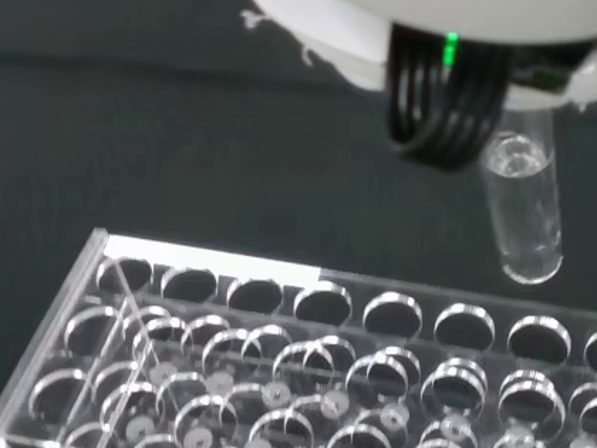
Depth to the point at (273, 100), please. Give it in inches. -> 18.5 inches
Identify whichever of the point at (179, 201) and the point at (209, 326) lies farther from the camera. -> The point at (179, 201)
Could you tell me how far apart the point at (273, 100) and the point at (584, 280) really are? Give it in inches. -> 7.5 inches
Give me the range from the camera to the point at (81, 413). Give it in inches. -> 13.4 inches
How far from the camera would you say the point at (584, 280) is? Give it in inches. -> 14.7 inches
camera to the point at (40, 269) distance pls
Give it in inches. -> 16.0 inches
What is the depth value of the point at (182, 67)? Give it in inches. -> 19.4 inches
